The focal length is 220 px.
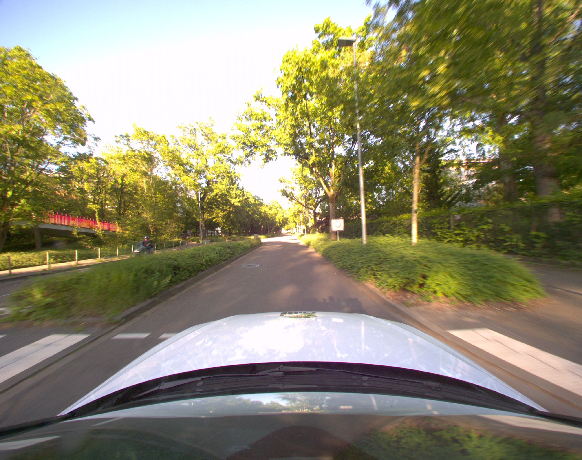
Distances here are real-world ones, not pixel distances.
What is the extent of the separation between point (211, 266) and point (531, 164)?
12576 mm

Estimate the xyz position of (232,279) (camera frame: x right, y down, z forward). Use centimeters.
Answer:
(-206, 164, 714)

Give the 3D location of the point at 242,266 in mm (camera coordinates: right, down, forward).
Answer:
(-2384, 1696, 9909)

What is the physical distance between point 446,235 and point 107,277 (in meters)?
12.3

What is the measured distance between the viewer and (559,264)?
6013 mm

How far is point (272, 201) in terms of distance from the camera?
64.1 metres

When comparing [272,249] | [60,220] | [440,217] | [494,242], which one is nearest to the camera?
[494,242]

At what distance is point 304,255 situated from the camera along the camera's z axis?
14.1 m

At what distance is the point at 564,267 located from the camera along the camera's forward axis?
19.2ft

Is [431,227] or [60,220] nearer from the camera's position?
[431,227]

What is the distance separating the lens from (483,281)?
424 cm

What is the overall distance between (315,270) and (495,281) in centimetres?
537

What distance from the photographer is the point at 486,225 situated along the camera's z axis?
820 cm

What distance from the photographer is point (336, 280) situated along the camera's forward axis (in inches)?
265

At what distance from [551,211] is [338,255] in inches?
300

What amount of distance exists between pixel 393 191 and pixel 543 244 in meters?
19.1

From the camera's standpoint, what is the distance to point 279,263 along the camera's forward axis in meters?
10.6

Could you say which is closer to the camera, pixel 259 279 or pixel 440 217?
pixel 259 279

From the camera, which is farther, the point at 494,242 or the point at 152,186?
the point at 152,186

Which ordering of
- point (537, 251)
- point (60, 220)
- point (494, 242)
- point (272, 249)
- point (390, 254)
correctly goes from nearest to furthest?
point (390, 254)
point (537, 251)
point (494, 242)
point (272, 249)
point (60, 220)

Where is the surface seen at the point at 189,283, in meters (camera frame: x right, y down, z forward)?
(-3.05, 1.55, 6.27)

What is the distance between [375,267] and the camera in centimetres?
575

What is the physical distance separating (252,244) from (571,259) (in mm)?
17661
